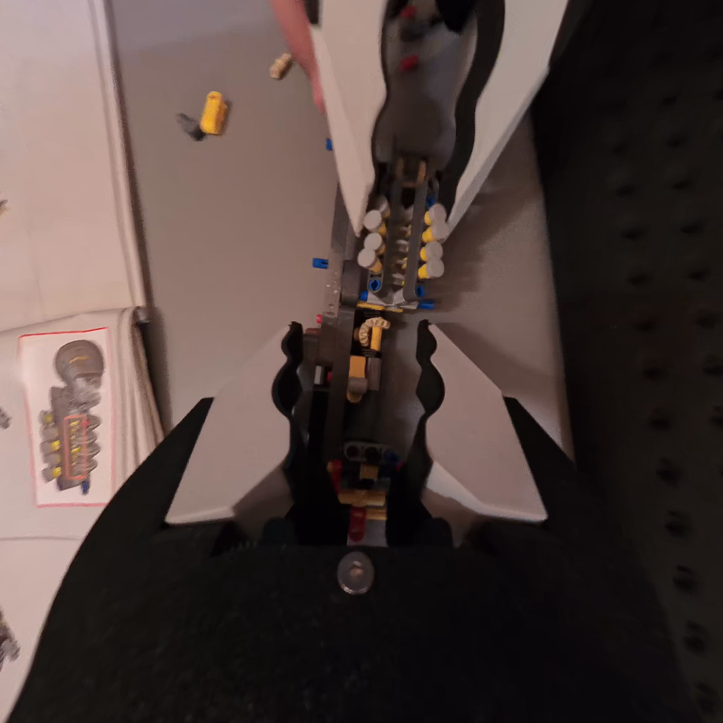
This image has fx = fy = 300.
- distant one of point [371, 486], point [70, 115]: point [70, 115]
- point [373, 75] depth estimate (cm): 9.7
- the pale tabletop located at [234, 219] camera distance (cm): 18.6
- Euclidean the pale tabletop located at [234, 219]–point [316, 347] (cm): 10.4
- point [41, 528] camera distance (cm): 17.0
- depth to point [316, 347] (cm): 14.9
